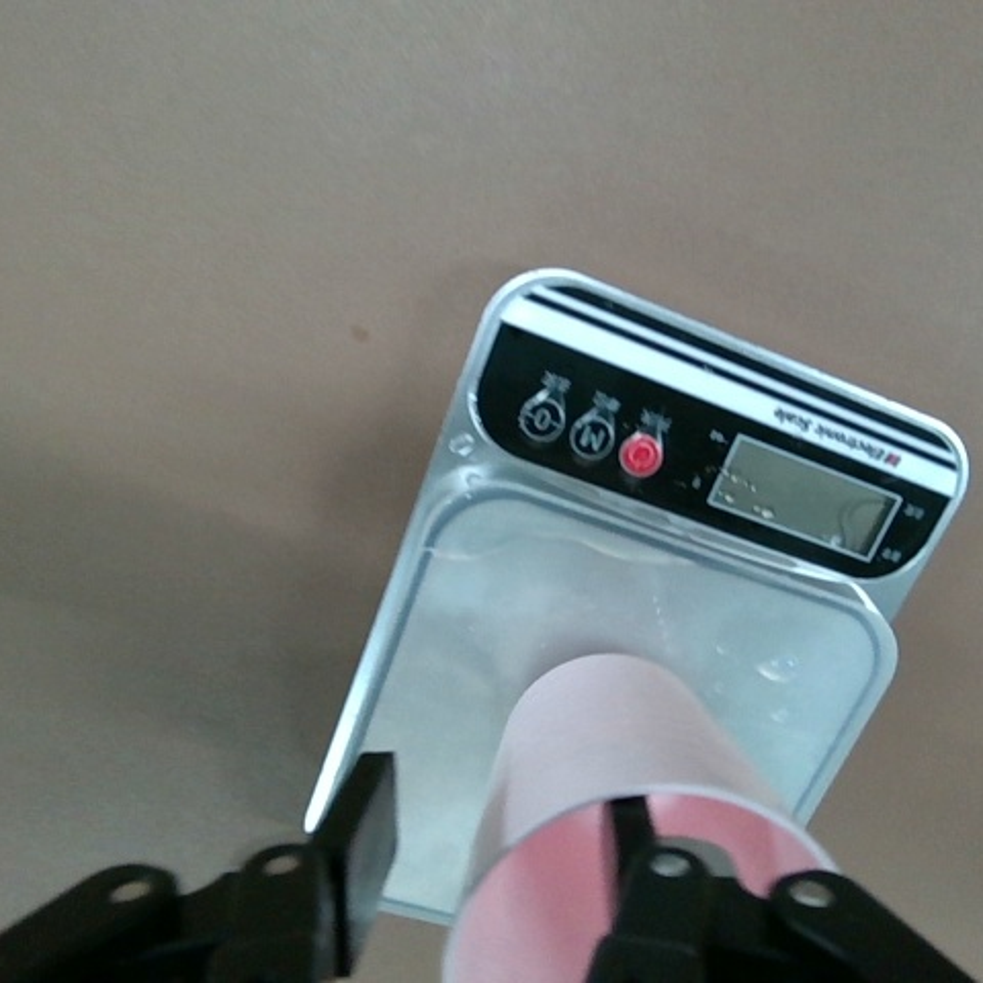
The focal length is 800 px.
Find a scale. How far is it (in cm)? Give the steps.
Position in the image: (656, 490)
Edges: (399, 557), (854, 737)
Size in pixels = sqrt((854 - 399)^2 + (737 - 557)^2) = 489 px
Actual size: about 14.6 cm
Depth = focal length * actual size / size in pixels = 800 * 14.6 / 489 = 23.9 cm
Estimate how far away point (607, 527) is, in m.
0.212
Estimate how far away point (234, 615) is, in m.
0.250
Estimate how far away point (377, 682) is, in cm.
22.5
